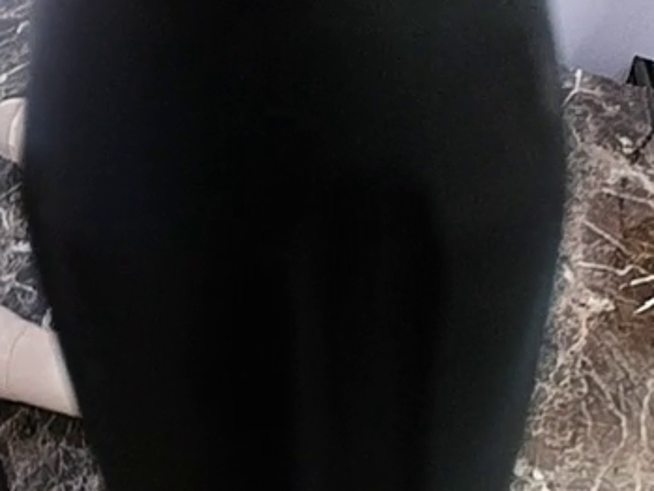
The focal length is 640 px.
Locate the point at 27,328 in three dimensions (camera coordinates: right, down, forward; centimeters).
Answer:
(-13.1, 3.5, 25.8)

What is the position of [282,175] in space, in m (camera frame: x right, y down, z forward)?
(-0.003, -0.004, 0.040)

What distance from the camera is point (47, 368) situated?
9.82 inches

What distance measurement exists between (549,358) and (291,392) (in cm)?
29.2

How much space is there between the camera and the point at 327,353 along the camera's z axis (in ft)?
0.144

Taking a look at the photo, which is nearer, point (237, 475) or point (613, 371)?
point (237, 475)

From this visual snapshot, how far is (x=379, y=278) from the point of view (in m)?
0.043

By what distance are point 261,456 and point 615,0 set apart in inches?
26.31

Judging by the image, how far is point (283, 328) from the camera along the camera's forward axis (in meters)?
0.043

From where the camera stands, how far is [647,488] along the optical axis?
0.254 metres

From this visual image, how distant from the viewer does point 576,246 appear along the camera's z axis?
375 millimetres

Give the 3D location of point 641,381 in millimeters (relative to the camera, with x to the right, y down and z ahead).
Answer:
(163, 68, 299)

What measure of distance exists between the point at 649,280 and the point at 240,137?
1.232 feet

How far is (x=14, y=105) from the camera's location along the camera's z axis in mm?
380

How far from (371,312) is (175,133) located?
0.018 m

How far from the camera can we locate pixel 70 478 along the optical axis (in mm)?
245

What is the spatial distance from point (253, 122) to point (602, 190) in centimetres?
43.1

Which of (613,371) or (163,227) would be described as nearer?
(163,227)

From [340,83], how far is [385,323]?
17mm

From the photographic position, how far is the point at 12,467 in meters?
0.245
